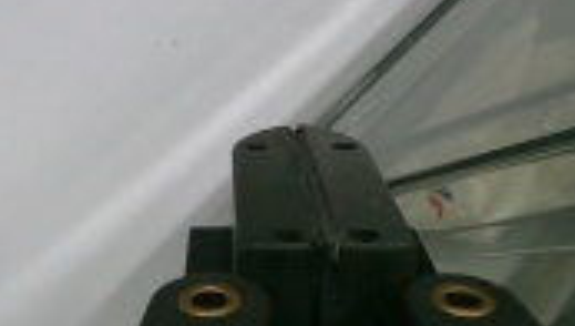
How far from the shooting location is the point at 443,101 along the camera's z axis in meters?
0.237

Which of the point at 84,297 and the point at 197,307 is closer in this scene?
the point at 197,307

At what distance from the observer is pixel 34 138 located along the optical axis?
21.4 centimetres

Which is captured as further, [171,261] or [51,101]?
[51,101]

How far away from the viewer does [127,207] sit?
206mm

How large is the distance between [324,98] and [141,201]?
2.66 inches

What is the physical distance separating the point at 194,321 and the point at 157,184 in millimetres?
141

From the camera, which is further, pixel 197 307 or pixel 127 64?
pixel 127 64

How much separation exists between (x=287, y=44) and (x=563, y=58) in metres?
0.092

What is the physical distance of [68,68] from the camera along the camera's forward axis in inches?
9.03

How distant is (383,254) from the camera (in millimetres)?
84

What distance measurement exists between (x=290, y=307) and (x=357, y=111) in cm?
15.1

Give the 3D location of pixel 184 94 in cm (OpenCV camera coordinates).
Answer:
(-3.3, -2.1, 22.9)

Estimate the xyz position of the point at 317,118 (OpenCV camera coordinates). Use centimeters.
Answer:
(0.9, -1.4, 22.8)

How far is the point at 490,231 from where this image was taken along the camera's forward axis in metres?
0.209

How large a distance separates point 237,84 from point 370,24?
0.053 m

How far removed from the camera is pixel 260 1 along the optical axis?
0.831 feet

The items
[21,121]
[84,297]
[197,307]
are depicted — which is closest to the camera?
[197,307]

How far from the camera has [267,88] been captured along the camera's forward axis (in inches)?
9.21

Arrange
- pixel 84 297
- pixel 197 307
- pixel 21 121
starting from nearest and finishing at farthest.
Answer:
1. pixel 197 307
2. pixel 84 297
3. pixel 21 121

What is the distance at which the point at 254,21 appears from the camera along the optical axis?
248 mm

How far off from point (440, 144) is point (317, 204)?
137 mm

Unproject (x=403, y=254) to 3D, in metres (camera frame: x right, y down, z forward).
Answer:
(0.013, 0.011, 0.085)
